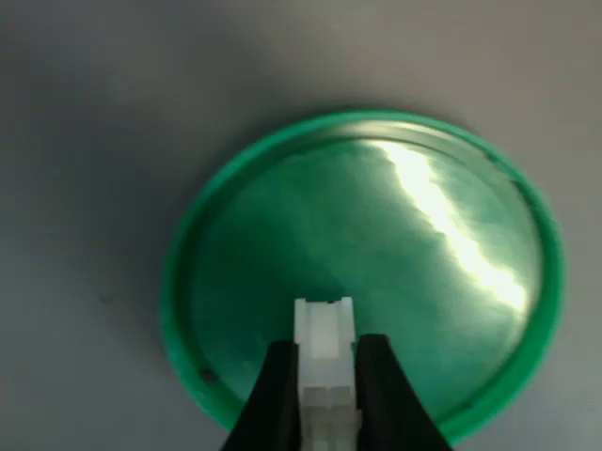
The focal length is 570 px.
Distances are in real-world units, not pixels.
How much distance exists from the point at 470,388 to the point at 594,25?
3.31 inches

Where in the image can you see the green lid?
(236,234)

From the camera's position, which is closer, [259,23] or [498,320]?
[259,23]

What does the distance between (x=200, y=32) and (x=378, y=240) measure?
0.06m

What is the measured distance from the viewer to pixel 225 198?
0.12m

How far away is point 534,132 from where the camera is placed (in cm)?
11.6

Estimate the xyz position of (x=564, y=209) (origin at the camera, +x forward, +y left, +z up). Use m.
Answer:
(0.122, -0.056, 0.003)

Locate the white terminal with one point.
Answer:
[324, 331]

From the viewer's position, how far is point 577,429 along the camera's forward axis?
0.470 feet

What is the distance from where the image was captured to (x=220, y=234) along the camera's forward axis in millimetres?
124

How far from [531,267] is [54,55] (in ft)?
0.36

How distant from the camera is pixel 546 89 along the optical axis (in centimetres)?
11.3

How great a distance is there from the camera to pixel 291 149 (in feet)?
0.38

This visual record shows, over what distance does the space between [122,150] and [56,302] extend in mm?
38

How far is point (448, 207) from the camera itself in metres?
0.12

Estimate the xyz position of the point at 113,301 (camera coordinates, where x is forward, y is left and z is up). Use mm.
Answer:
(126, 41, -17)

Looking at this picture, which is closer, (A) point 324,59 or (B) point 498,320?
(A) point 324,59

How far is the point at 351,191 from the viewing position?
0.12 metres
